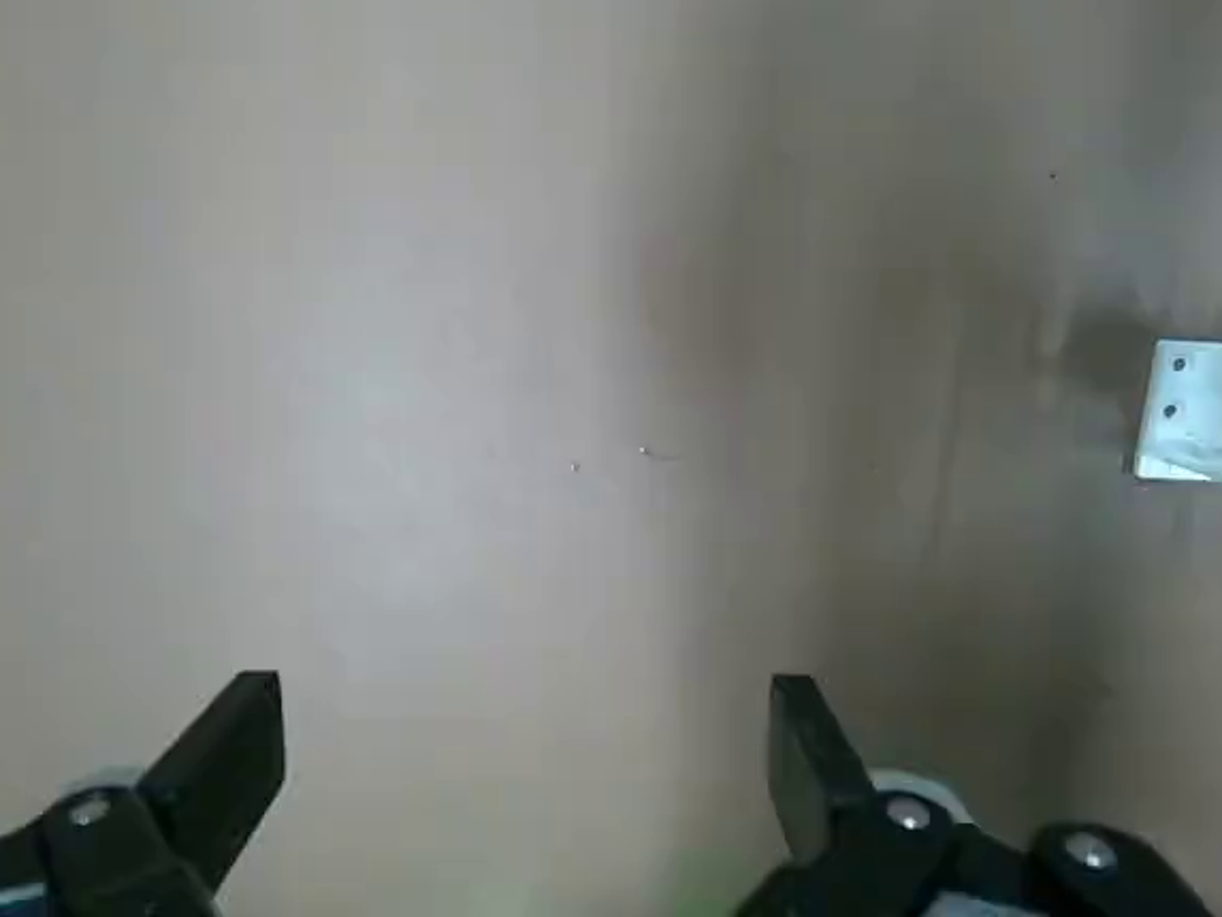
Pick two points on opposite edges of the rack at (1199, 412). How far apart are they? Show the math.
Real size ≈ 10.1 cm
Edge pixels: (1191, 479), (1201, 339)
Apparent size = √((1201 - 1191)² + (479 - 339)²) = 140 px
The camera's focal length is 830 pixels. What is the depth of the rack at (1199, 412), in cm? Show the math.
Distance from the camera = focal length × real size / apparent size = 830 × 10.1 / 140 = 59.9 cm
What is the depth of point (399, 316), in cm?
57.1
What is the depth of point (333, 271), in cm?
56.4
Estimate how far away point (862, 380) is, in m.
0.583
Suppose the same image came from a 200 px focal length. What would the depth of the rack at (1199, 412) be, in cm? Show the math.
Distance from the camera = focal length × real size / apparent size = 200 × 10.1 / 140 = 14.4 cm
